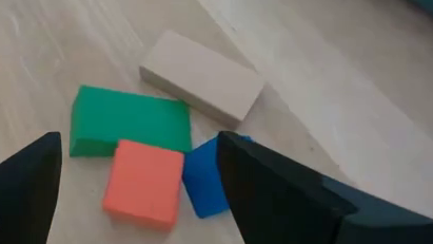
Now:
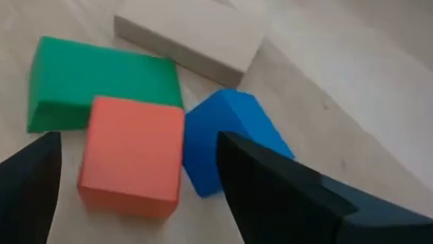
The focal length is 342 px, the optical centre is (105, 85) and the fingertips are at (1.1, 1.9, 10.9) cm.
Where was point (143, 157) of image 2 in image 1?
[150, 189]
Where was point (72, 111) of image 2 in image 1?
[102, 146]
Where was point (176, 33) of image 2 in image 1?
[189, 83]
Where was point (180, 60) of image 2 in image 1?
[192, 104]
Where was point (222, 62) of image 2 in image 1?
[223, 111]
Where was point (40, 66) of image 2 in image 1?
[79, 110]
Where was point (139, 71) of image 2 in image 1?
[157, 114]
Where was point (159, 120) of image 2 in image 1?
[164, 161]
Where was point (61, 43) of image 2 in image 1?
[96, 91]
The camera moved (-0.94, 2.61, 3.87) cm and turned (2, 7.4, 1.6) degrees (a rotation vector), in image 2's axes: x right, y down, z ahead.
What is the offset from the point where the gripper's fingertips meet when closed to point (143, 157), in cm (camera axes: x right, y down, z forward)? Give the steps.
Same point in image 1: (150, 189)
Lens distortion: small
Without the rotation = (150, 189) rotated by (-2, -7.4, -1.6) degrees = (109, 200)
Shift in y = 200 − 157 = 43 px
Pixels from centre = 200 − 85 = 115 px
Depth = (focal length × move down − pixels from centre × move ahead) ÷ shift = (342 × 2.61 − 115 × 3.87) ÷ 43 = (892.62 − 445.05) ÷ 43 = 447.57 ÷ 43 = 10.4 cm
Right of the camera = (x − centre x) × depth ÷ focal length = (143 − 105) × 10.4 ÷ 342 = 1.2 cm
Down from the camera = (y − centre y) × depth ÷ focal length = (157 − 85) × 10.4 ÷ 342 = 2.2 cm
From the fingertips = (right, down, depth) − fingertips = (1.2, 2.2, 10.4) − (1.1, 1.9, 10.9) = (0.1, 0.3, -0.5) cm
Between the fingers? yes
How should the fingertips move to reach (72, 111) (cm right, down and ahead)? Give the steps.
Same point in image 1: (102, 146)
Lens distortion: small
Without the rotation = (102, 146) rotated by (-2, -7.4, -1.6) degrees = (59, 160)
Shift in y = 160 − 111 = 49 px
Pixels from centre = 160 − 85 = 75 px
Depth = (focal length × move down − pixels from centre × move ahead) ÷ shift = (342 × 2.61 − 75 × 3.87) ÷ 49 = (892.62 − 290.25) ÷ 49 = 602.37 ÷ 49 = 12.3 cm
Right of the camera = (x − centre x) × depth ÷ focal length = (72 − 105) × 12.3 ÷ 342 = -1.2 cm
Down from the camera = (y − centre y) × depth ÷ focal length = (111 − 85) × 12.3 ÷ 342 = 0.9 cm
From the fingertips = (right, down, depth) − fingertips = (-1.2, 0.9, 12.3) − (1.1, 1.9, 10.9) = (-2.3, -1.0, 1.4) cm
Between the fingers? no
